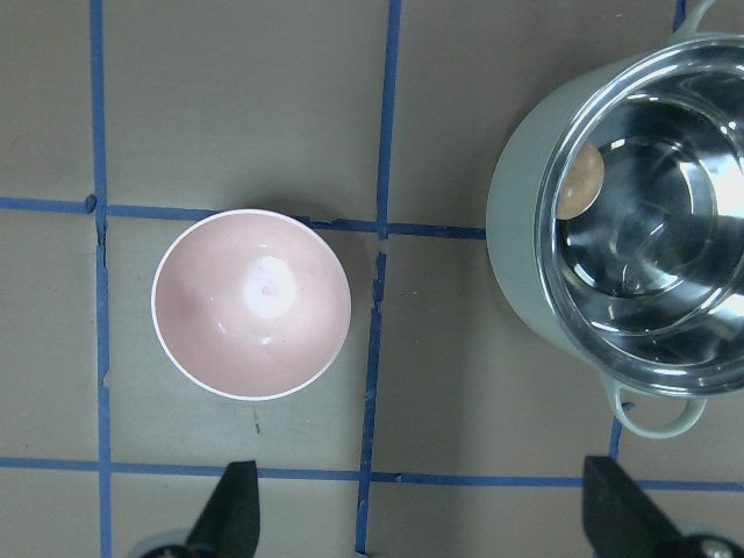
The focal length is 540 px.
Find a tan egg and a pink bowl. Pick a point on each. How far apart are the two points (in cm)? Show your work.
Tan egg: at (582, 186), depth: about 40.5 cm
Pink bowl: at (251, 301), depth: about 46.4 cm
Difference across the image: about 27.8 cm
Depth difference = 46.4 - 40.5 = 5.9 cm
Total distance = sqrt(difference across the image^2 + depth difference^2) = sqrt(27.8^2 + 5.9^2) = 28.4 cm
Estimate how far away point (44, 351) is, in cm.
47.1
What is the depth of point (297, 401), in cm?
49.3
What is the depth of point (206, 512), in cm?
11.9
